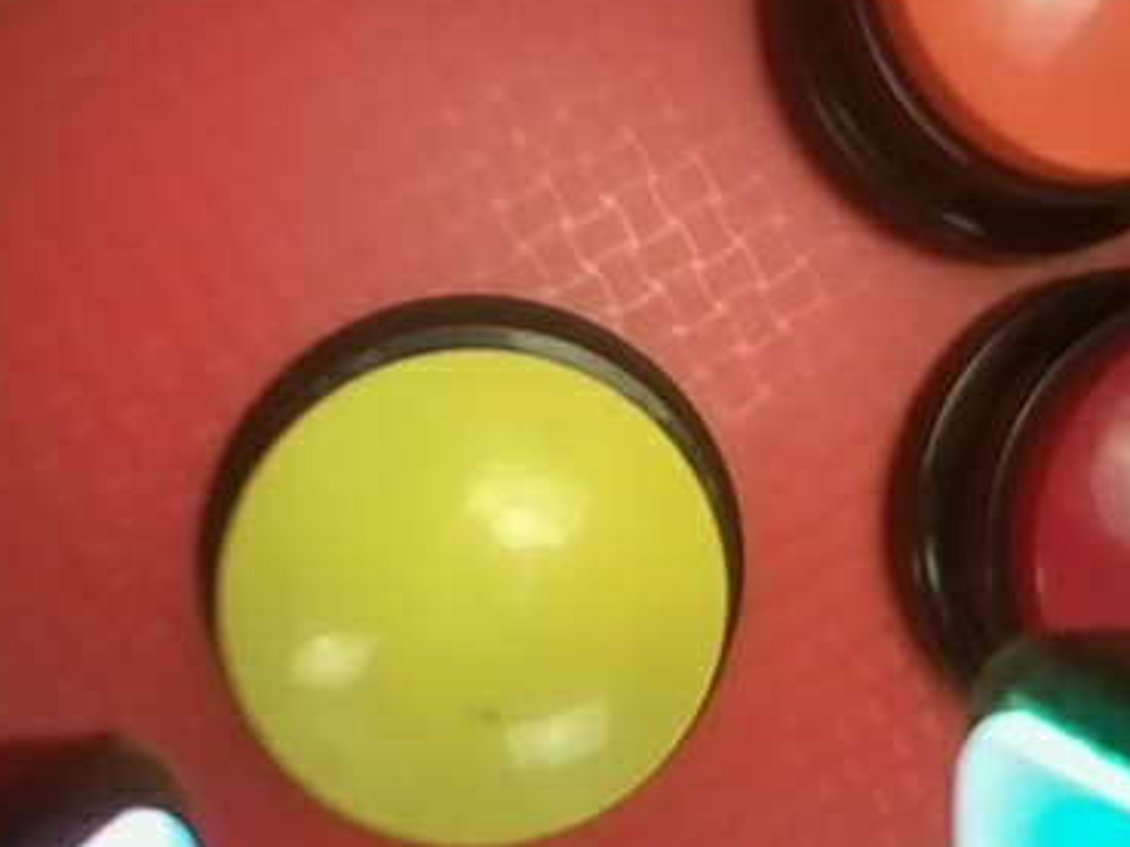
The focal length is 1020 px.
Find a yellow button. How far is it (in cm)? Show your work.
Pixel: (474, 606)
Endpoints: (216, 599), (726, 599)
Span in pixels = 726 - 216 = 510 px
Real span ≈ 7.0 cm
Distance = focal length * real span / span in pixels = 1020 * 7.0 / 510 = 14.0 cm
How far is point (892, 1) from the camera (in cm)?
14.4
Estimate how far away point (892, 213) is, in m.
0.175
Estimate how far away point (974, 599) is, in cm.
16.3
